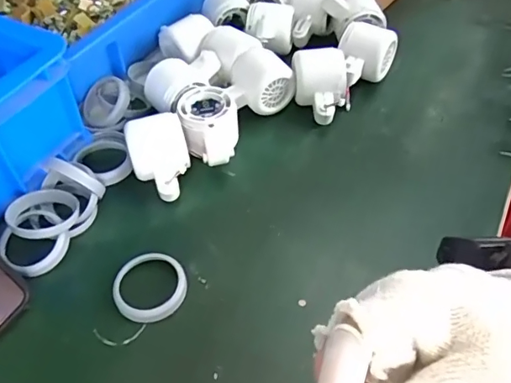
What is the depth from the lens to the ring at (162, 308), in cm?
39.6
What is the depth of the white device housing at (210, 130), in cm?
48.3
